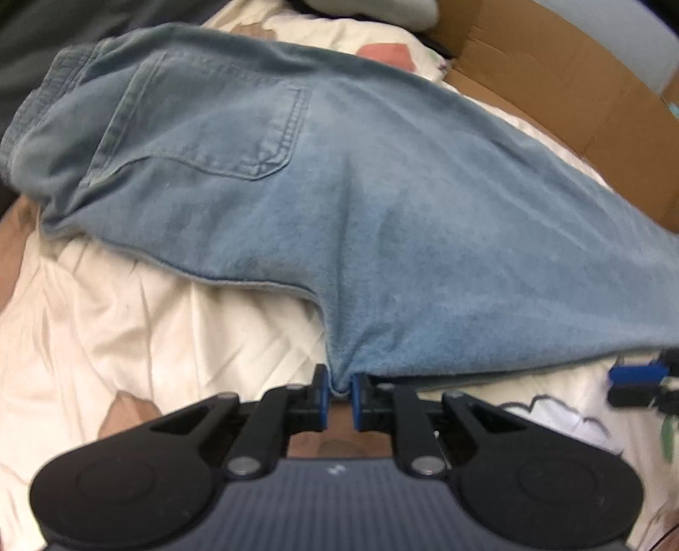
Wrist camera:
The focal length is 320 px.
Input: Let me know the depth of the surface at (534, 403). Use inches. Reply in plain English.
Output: 6.1 inches or so.
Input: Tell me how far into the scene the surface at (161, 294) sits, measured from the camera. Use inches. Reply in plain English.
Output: Depth: 5.9 inches.
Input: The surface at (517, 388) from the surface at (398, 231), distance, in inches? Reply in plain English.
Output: Around 4.3 inches.
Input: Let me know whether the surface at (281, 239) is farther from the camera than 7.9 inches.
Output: No.
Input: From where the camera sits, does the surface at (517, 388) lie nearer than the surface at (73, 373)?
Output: No.
